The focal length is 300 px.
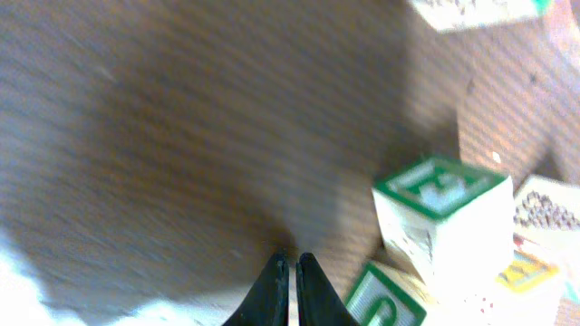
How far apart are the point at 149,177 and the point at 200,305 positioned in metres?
0.044

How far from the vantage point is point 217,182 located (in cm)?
8.1

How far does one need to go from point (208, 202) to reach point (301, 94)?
0.130ft

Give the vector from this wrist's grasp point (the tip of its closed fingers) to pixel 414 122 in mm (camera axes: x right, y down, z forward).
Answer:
(44, -48, 8)

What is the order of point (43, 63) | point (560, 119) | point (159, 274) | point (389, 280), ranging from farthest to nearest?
point (560, 119) > point (389, 280) > point (159, 274) > point (43, 63)

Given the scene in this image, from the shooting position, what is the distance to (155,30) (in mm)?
66

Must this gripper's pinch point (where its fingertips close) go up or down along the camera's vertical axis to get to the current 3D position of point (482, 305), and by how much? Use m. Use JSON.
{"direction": "down", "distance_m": 0.021}

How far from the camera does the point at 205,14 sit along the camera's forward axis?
0.069 metres

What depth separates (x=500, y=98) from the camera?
0.118 metres

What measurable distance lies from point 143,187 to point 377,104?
73mm

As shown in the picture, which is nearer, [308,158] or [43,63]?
[43,63]

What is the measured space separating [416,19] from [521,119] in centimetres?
7.5

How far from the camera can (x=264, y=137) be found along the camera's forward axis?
0.083 m

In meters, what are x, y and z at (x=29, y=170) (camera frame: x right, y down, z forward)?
(-0.057, 0.002, 0.064)

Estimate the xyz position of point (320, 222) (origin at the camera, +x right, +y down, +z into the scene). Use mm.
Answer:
(9, 20, 98)

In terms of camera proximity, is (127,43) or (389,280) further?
(389,280)

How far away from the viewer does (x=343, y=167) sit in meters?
0.096

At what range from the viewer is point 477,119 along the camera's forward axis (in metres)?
0.116

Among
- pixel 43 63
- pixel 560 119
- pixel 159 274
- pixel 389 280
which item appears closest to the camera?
pixel 43 63

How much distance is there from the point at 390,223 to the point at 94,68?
0.095m

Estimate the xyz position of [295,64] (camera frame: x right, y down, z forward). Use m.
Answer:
(0.001, -0.027, 0.081)

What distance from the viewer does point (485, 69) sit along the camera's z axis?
0.110m

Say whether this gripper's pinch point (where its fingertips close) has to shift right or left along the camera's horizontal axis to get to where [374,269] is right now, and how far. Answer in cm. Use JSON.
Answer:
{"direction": "right", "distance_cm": 3.2}

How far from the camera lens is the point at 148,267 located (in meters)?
0.080

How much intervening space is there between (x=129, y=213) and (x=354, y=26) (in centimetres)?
8.0

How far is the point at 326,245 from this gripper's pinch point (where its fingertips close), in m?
0.016
